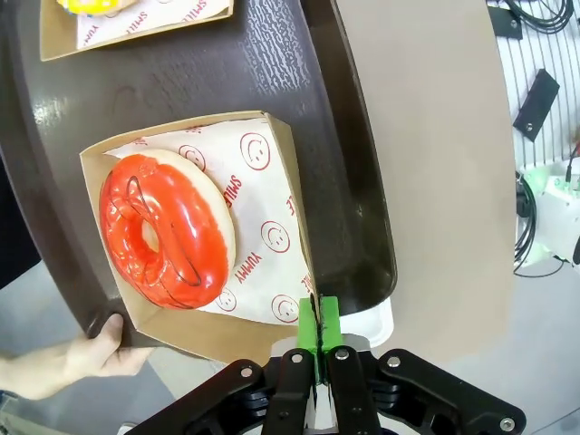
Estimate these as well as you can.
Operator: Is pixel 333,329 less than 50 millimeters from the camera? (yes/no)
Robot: no
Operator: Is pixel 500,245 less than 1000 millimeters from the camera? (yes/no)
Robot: yes
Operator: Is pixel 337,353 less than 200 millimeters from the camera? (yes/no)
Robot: yes
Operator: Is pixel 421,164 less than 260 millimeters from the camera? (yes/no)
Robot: no
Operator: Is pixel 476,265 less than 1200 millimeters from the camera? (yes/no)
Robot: yes
